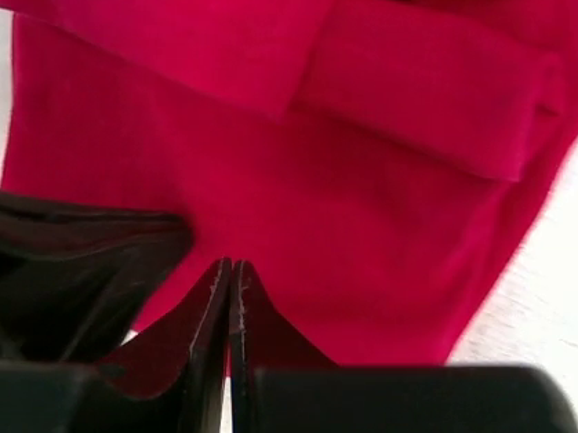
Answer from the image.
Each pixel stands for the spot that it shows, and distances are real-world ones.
distance from pixel [204, 69] to pixel [340, 133]	5 cm.
measured distance pixel [142, 242] to pixel [193, 255]	4 cm.
pixel [340, 133] depth (from camera)	19 cm.
